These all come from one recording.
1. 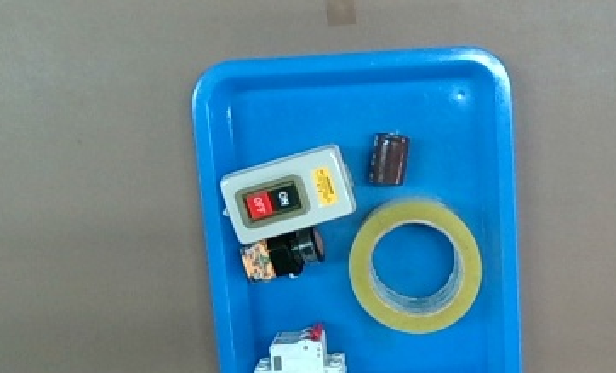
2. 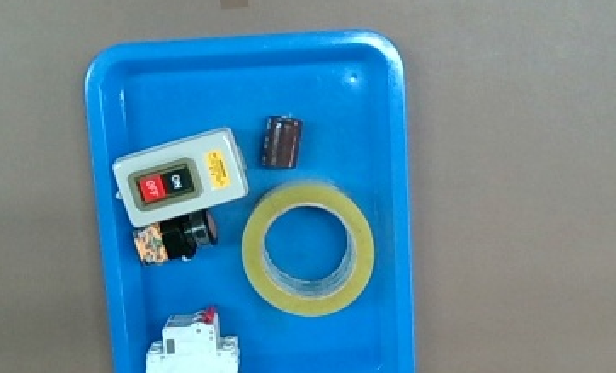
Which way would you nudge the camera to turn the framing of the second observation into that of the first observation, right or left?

Left.

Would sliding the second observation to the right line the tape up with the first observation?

Yes.

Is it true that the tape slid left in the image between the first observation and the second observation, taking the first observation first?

Yes.

